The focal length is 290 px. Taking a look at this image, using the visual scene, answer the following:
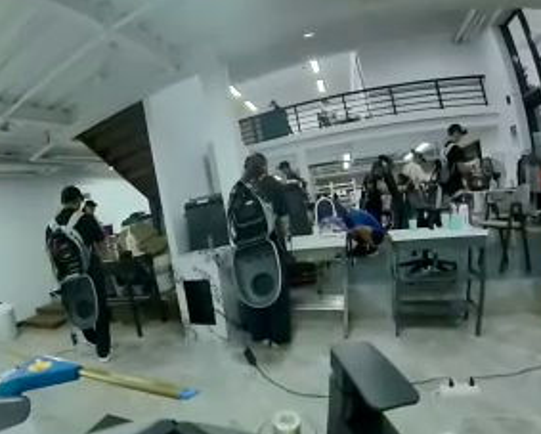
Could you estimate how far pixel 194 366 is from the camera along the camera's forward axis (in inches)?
76.70

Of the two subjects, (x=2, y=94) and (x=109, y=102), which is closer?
(x=2, y=94)

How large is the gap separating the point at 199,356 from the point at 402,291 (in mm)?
1850

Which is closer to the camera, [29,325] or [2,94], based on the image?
[2,94]

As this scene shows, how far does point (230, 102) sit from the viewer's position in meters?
2.792

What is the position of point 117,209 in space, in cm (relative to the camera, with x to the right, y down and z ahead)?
(-303.9, -25.7, 533.8)

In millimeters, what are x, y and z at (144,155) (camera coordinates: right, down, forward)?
(-1803, -972, 4048)

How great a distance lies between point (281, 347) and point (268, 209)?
1.084m

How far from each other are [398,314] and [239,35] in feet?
9.242

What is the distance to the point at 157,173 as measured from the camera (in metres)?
3.039

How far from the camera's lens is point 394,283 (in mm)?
2460

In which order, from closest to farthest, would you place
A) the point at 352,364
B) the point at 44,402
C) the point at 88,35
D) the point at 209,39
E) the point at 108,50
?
the point at 352,364 < the point at 44,402 < the point at 88,35 < the point at 108,50 < the point at 209,39

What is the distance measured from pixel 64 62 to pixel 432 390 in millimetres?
3510

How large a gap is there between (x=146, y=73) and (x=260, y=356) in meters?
2.946

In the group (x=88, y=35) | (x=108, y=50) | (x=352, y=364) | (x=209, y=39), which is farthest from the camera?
(x=209, y=39)

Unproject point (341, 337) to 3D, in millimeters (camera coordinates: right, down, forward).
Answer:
(606, 934, 2246)

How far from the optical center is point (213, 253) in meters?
2.400

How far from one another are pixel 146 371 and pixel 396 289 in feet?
7.199

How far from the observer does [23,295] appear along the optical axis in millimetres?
3174

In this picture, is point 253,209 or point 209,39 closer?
point 253,209

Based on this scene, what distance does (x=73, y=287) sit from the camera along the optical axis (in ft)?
6.717

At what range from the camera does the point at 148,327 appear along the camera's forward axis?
109.37 inches

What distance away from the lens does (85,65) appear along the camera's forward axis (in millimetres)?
2398
